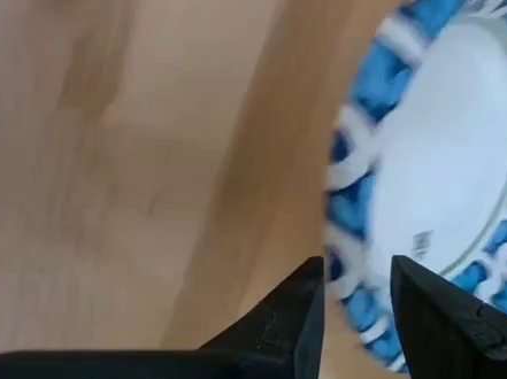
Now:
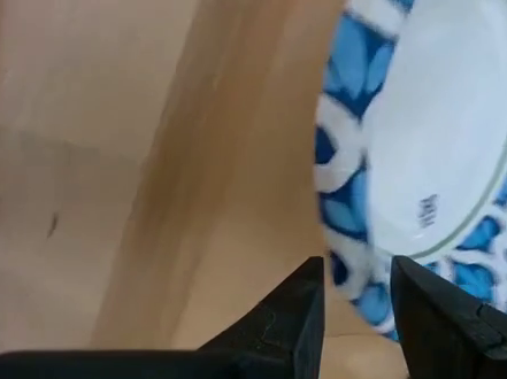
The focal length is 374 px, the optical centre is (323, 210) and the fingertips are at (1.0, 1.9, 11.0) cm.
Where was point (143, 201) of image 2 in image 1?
[219, 191]
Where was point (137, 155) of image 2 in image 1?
[218, 147]
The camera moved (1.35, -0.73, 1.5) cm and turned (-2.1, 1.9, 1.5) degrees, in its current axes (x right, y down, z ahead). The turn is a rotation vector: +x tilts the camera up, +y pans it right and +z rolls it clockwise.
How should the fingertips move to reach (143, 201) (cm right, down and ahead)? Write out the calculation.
Match in image 1: (219, 191)
Lens distortion: small
Without the rotation = (219, 191) rotated by (2.1, -1.9, -1.5) degrees = (205, 180)
Disparity in x = 205 - 143 = 62 px
Pixels from centre = 205 - 323 = -118 px
Depth = (focal length × move right - pixels from centre × move ahead) / disparity = (374 × 1.35 - (-118) × 1.5) / 62 = (504.9 - (-177)) / 62 = 681.9 / 62 = 11.0 cm
Right of the camera = (x - centre x) × depth / focal length = (143 - 323) × 11.0 / 374 = -5.3 cm
Down from the camera = (y - centre y) × depth / focal length = (201 - 210) × 11.0 / 374 = -0.3 cm
Offset = (right, down, depth) - fingertips = (-5.3, -0.3, 11.0) - (1.0, 1.9, 11.0) = (-6.3, -2.2, 0.0) cm
If I closed now, would that point be between the fingertips? no
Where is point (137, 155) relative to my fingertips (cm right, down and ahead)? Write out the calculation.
Match in image 1: (218, 147)
Lens distortion: small
Without the rotation = (218, 147) rotated by (2.1, -1.9, -1.5) degrees = (202, 135)
Disparity in x = 202 - 137 = 65 px
Pixels from centre = 202 - 323 = -121 px
Depth = (focal length × move right - pixels from centre × move ahead) / disparity = (374 × 1.35 - (-121) × 1.5) / 65 = (504.9 - (-181.5)) / 65 = 686.4 / 65 = 10.6 cm
Right of the camera = (x - centre x) × depth / focal length = (137 - 323) × 10.6 / 374 = -5.3 cm
Down from the camera = (y - centre y) × depth / focal length = (155 - 210) × 10.6 / 374 = -1.6 cm
Offset = (right, down, depth) - fingertips = (-5.3, -1.6, 10.6) - (1.0, 1.9, 11.0) = (-6.3, -3.5, -0.4) cm
If I closed now, would that point be between the fingertips? no
